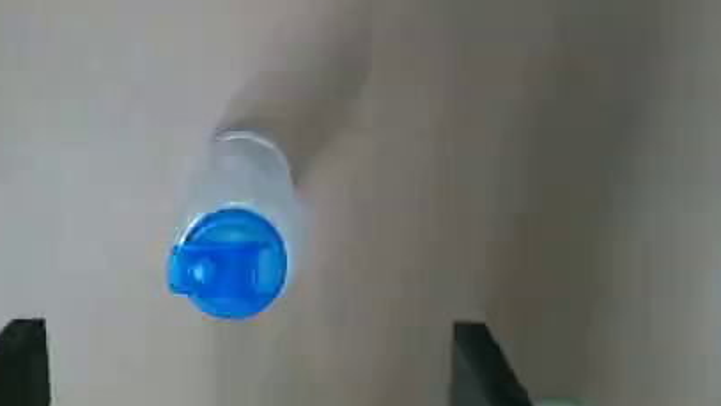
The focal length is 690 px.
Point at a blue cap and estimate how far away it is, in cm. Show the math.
Position in the image: (229, 259)
Edge pixels: (200, 309), (262, 216)
Size in the image = √((262 − 200)² + (309 − 216)²) = 112 px
Real size ≈ 6.3 cm
Depth = focal length × real size ÷ size in the image = 690 × 6.3 ÷ 112 = 38.8 cm
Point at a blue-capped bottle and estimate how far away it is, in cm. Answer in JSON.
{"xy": [241, 224], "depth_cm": 40.0}
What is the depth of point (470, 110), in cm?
63.8
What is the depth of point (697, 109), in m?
0.65
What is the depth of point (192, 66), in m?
0.62
